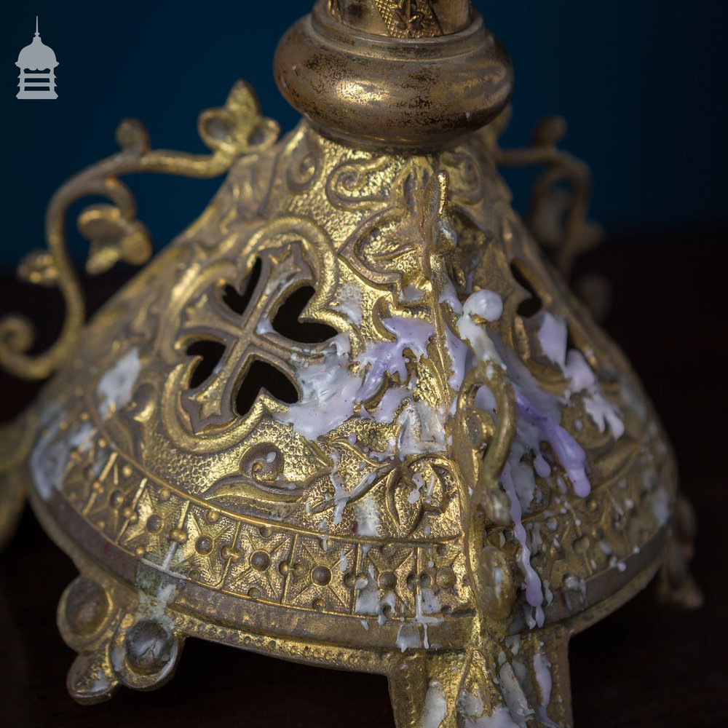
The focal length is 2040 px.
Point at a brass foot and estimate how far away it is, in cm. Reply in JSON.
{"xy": [116, 641], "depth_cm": 49.6}
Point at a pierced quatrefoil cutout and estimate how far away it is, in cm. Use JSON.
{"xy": [249, 339], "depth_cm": 50.4}
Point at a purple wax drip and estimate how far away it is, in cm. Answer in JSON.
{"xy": [521, 539], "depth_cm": 48.3}
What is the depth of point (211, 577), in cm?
48.6
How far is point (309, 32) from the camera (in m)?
0.49
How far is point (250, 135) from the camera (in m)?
0.54
